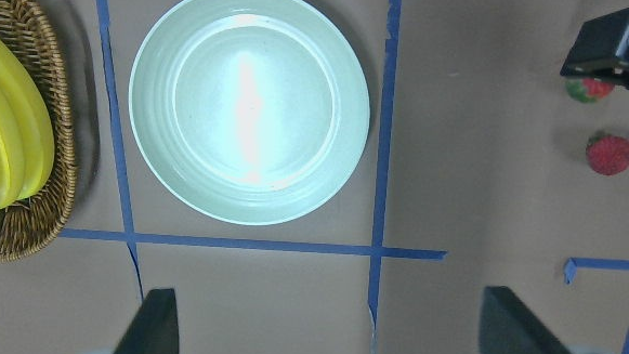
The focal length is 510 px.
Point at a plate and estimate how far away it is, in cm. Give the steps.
Position in the image: (250, 97)
Endpoints: (129, 105), (368, 105)
Apparent size = 368 - 129 = 239 px
Physical size ≈ 19.6 cm
Depth = focal length · physical size / apparent size = 510 · 19.6 / 239 = 41.8 cm
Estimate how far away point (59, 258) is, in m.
0.51
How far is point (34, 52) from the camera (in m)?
0.43
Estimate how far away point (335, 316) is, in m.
0.50
